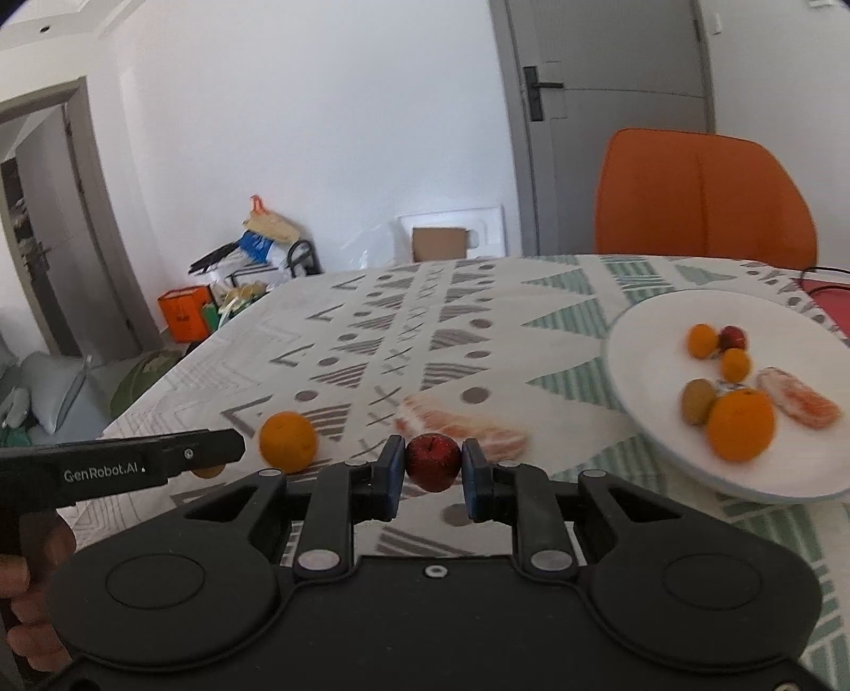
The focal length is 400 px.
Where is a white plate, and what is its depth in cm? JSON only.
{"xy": [658, 330], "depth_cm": 25.0}
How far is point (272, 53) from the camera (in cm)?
133.8
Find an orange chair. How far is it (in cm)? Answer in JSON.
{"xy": [700, 197], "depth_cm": 57.5}
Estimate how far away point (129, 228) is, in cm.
184.8
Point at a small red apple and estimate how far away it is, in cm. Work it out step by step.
Location: (433, 461)
Endpoints: (433, 432), (433, 493)
Size in the image = 493 - 432 = 61 px
Actual size ≈ 2.0 cm
Distance = focal length × actual size / size in the image = 400 × 2.0 / 61 = 13.1 cm
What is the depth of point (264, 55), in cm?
134.5
